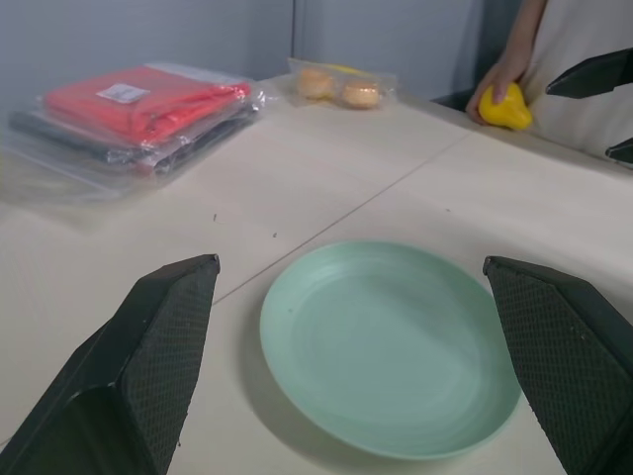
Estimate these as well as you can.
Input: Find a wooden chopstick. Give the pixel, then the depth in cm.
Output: Not in frame
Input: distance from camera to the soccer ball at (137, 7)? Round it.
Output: Not in frame
